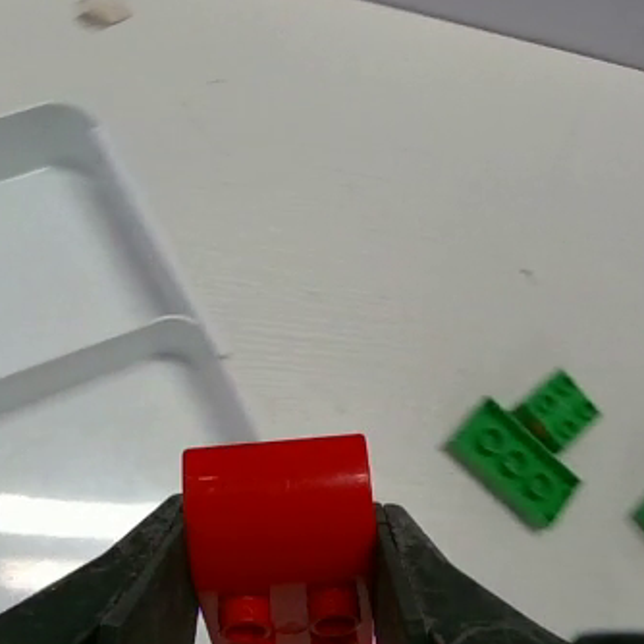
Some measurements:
[request] If you stood in front of the camera looking at it, would the green lego near (508, 459) be on your right?
A. yes
B. no
[reply] B
[request] From the middle of the image, which direction, left or right, should a sideways sweep go so that it reaches the border having never met the green lego near (508, 459)?
A. left
B. right
[reply] A
